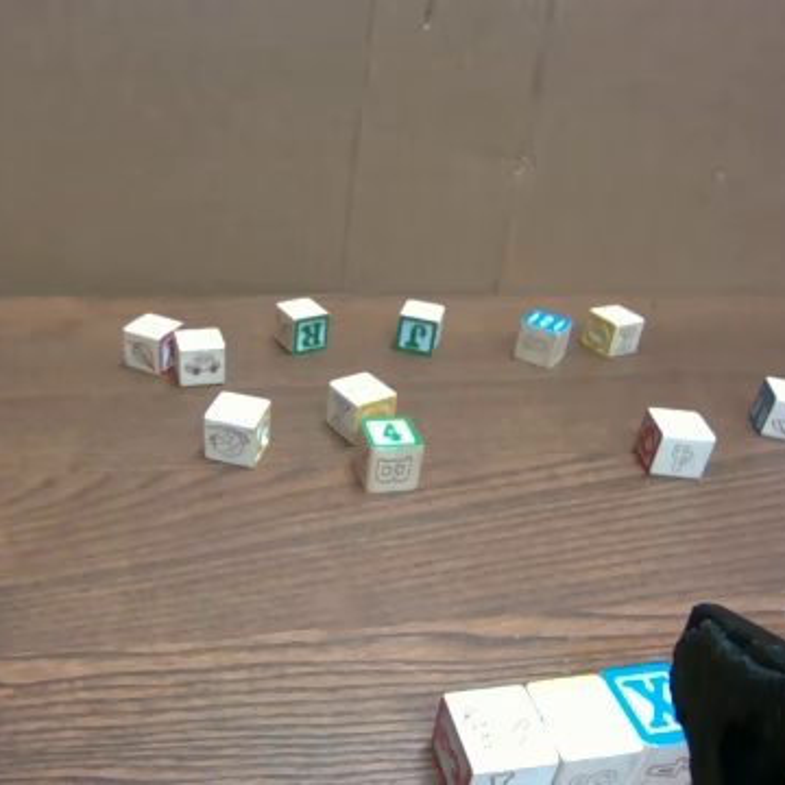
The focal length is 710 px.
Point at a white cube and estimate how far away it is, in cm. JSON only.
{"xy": [240, 413], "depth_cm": 39.9}
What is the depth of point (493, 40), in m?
0.555
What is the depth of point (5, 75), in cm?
53.0
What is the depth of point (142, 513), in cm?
36.6
